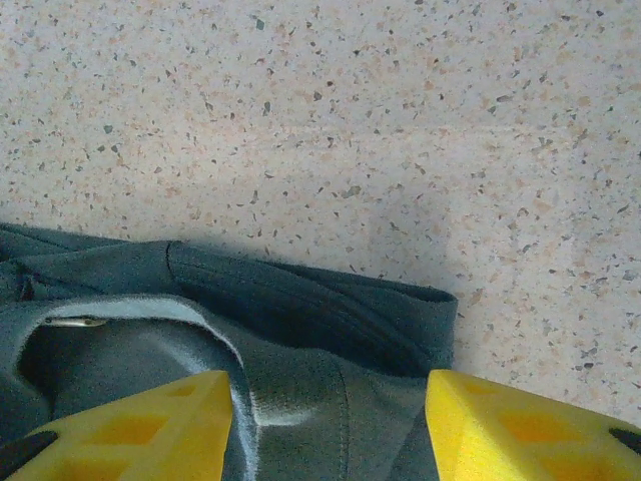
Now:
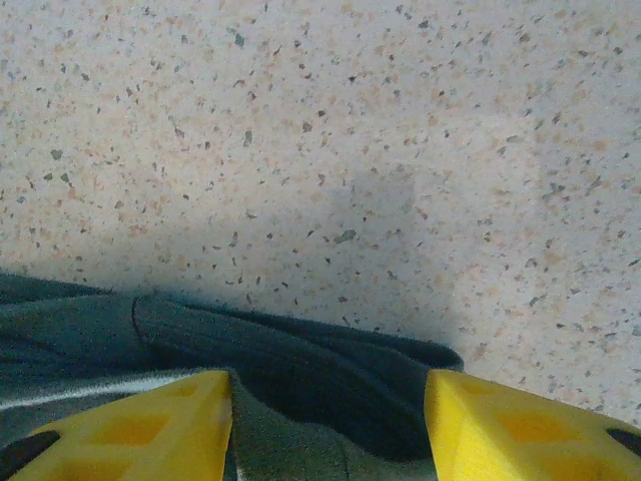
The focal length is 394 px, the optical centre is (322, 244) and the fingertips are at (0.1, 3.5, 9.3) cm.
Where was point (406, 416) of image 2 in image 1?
[406, 351]
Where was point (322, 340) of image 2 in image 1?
[332, 285]
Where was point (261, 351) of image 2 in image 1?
[275, 288]
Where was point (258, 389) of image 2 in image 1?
[272, 324]
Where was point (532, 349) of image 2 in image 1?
[526, 293]
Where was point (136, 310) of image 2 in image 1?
[170, 258]
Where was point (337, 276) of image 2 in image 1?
[344, 228]
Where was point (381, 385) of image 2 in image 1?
[385, 324]
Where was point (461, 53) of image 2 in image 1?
[453, 24]
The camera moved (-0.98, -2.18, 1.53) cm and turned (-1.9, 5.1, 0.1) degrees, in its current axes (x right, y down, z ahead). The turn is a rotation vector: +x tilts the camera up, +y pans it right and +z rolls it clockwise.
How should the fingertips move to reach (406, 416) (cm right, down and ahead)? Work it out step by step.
In image 1: (406, 351)
Lens distortion: small
With the camera's turn undone = (406, 351) rotated by (1.9, -5.1, -0.1) degrees = (370, 336)
Shift in y = 336 - 416 = -80 px
Pixels from centre = 336 - 244 = 92 px
Depth = (focal length * move down - pixels from centre * move ahead) / shift = (394 * (-2.18) - 92 * 1.53) / (-80) = (-858.92 - 140.76) / (-80) = -999.68 / (-80) = 12.5 cm
Right of the camera = (x - centre x) * depth / focal length = (406 - 322) * 12.5 / 394 = 2.7 cm
Down from the camera = (y - centre y) * depth / focal length = (416 - 244) * 12.5 / 394 = 5.5 cm
From the fingertips = (right, down, depth) - fingertips = (2.7, 5.5, 12.5) - (0.1, 3.5, 9.3) = (2.6, 2.0, 3.2) cm
Would closing now pinch that exact spot? no
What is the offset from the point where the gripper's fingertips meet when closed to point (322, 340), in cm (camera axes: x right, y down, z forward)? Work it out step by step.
In image 1: (332, 285)
Lens distortion: small
With the camera's turn undone = (332, 285) rotated by (1.9, -5.1, -0.1) degrees = (297, 272)
Shift in y = 272 - 340 = -68 px
Pixels from centre = 272 - 244 = 28 px
Depth = (focal length * move down - pixels from centre * move ahead) / shift = (394 * (-2.18) - 28 * 1.53) / (-68) = (-858.92 - 42.84) / (-68) = -901.76 / (-68) = 13.3 cm
Right of the camera = (x - centre x) * depth / focal length = (322 - 322) * 13.3 / 394 = 0.0 cm
Down from the camera = (y - centre y) * depth / focal length = (340 - 244) * 13.3 / 394 = 3.2 cm
From the fingertips = (right, down, depth) - fingertips = (0.0, 3.2, 13.3) - (0.1, 3.5, 9.3) = (-0.1, -0.3, 4.0) cm
Would closing now pinch that exact spot? no
